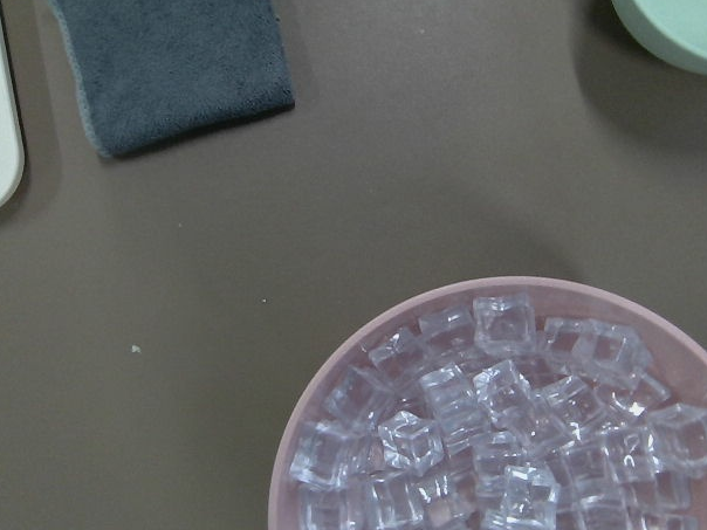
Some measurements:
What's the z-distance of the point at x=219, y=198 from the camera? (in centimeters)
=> approx. 32.3 centimeters
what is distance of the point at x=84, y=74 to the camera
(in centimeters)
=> approx. 31.9 centimeters
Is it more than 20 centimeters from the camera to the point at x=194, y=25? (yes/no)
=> yes
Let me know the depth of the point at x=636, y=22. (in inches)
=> approx. 10.4 inches
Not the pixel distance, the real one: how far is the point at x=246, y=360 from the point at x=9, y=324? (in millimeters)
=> approx. 151 millimeters
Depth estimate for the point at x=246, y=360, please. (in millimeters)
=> approx. 321 millimeters
